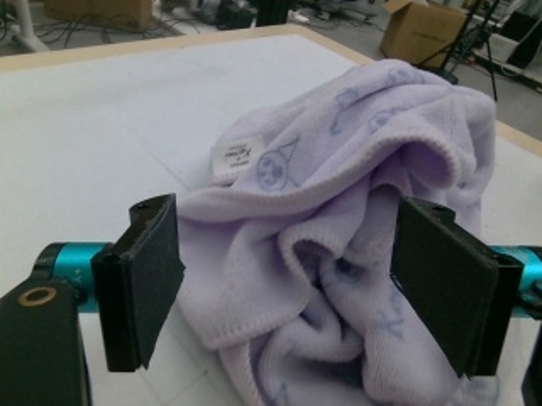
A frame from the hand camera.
* **pixel x=7, y=36 z-depth:** 1662 millimetres
* **sensor-to-pixel x=387, y=376 distance:** 127 millimetres
* **closer: pixel x=185, y=327 or pixel x=207, y=63:** pixel x=185, y=327
* **camera depth of pixel x=248, y=58:** 407 millimetres
* **distance camera to pixel x=261, y=78:** 374 millimetres
